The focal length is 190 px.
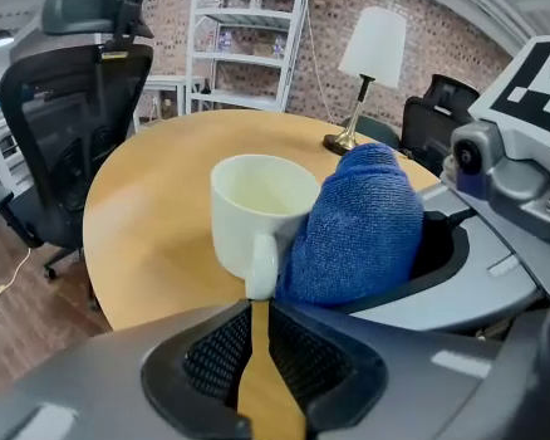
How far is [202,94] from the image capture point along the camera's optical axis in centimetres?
162.8

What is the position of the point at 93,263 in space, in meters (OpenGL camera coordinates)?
(-0.177, -0.046, -0.138)

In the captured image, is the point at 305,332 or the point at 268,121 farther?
the point at 268,121

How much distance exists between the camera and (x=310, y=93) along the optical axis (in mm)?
1949

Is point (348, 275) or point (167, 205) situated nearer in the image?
point (348, 275)

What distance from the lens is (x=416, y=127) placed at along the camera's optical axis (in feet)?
2.875

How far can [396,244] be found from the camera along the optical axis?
0.259 feet

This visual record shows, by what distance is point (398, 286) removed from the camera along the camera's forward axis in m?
0.074

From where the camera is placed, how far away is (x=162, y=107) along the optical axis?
2.139 metres

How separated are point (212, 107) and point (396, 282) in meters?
2.719

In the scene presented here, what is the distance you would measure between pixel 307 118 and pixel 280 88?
0.984 meters

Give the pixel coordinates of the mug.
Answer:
(259, 209)

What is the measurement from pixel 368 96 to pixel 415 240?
8.170 ft

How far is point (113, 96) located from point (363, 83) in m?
0.738

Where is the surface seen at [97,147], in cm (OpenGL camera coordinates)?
(-61.7, 24.9, -47.1)

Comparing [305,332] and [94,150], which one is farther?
[94,150]

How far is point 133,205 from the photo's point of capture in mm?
207

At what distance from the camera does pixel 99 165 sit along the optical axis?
449mm
